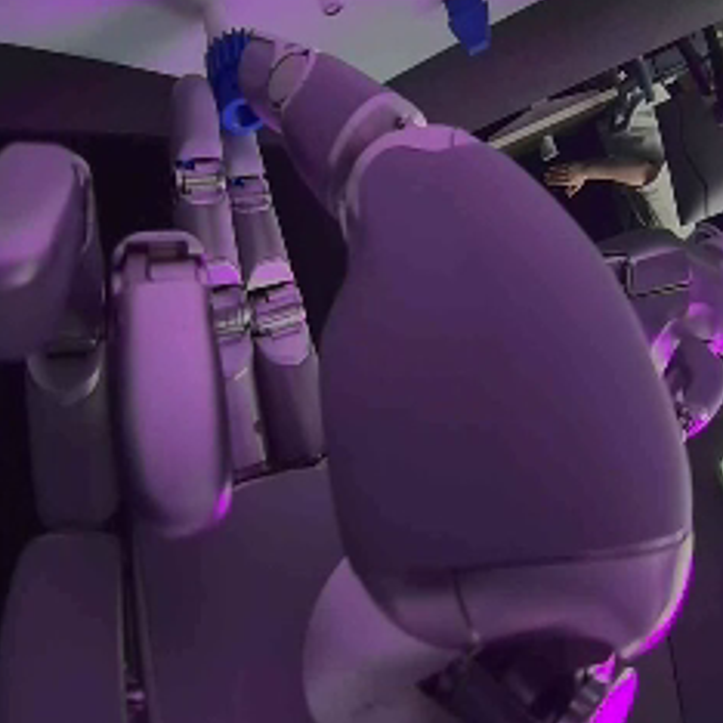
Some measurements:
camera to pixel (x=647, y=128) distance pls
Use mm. about 1176 millimetres
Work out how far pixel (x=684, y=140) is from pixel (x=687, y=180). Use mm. about 109 millimetres
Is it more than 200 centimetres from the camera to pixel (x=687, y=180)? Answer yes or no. no
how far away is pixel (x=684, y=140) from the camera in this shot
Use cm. about 98.3 centimetres
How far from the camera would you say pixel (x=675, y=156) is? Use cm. about 104.2 centimetres
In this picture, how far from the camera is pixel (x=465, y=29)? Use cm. about 16.4 centimetres
